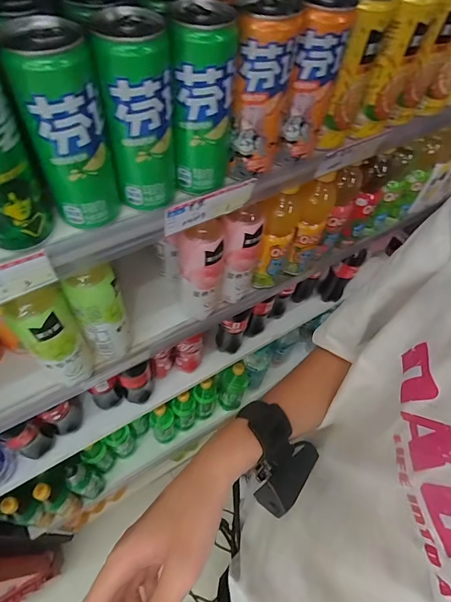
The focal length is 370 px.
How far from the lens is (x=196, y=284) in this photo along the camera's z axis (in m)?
0.495

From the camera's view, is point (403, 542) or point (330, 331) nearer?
point (403, 542)

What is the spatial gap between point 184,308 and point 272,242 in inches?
6.96

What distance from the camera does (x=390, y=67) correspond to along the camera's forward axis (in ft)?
1.259

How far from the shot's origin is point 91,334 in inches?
17.91

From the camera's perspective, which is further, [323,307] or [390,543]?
[323,307]

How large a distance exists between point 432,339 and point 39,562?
120.5 centimetres

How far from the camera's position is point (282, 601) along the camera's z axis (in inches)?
12.98

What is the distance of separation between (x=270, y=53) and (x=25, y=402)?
49.5 centimetres

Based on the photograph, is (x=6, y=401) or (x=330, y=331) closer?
(x=330, y=331)

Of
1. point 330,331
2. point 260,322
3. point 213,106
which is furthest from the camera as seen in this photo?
point 260,322

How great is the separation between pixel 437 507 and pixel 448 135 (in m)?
0.599

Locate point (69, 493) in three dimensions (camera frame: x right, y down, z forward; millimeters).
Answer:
(-352, 433, 811)

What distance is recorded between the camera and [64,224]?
33.0cm

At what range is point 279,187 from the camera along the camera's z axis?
0.420 metres

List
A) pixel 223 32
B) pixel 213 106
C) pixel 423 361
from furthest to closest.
pixel 213 106, pixel 223 32, pixel 423 361

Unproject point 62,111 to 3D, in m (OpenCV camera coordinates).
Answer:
(-0.110, -0.127, 0.244)

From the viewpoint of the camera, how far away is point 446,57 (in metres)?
0.426

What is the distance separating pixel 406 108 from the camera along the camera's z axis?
1.479ft

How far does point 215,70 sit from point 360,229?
1.473 feet

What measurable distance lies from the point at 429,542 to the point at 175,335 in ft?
1.372

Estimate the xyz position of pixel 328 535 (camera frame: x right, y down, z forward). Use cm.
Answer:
(8.9, 20.3, 31.7)

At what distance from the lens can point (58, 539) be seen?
1090mm
